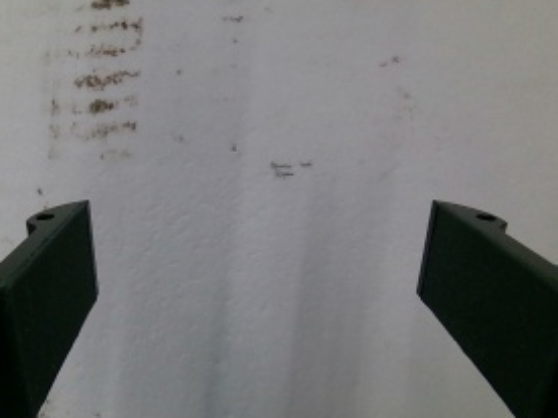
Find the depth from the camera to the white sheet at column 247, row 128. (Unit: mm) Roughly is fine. 175
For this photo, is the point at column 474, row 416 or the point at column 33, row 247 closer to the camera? point at column 33, row 247
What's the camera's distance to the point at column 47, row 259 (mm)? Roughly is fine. 78
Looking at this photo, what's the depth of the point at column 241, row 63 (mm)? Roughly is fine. 177
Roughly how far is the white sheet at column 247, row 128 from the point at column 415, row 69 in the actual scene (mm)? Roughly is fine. 67
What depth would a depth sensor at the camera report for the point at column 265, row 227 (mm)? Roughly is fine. 173
